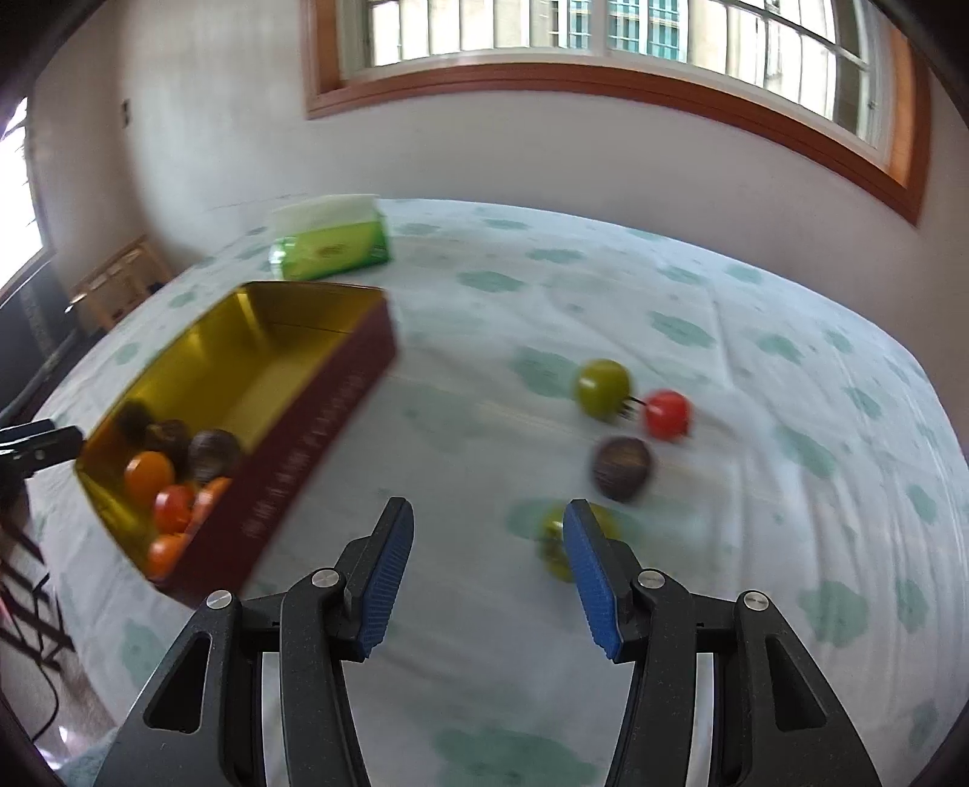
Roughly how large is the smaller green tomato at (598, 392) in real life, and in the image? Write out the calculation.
Real size ~ 3.6 cm
Opposite edges: (586, 413), (617, 362)
Size in the image = sqrt((617 - 586)**2 + (413 - 362)**2) = 60 px
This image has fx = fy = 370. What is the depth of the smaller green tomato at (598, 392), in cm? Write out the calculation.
Depth = focal length * real size / size in the image = 370 * 3.6 / 60 = 22.2 cm
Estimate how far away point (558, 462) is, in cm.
20.6
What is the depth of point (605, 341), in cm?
28.3
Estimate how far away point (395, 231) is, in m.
0.469
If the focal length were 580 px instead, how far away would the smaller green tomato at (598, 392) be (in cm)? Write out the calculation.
Depth = focal length * real size / size in the image = 580 * 3.6 / 60 = 34.8 cm
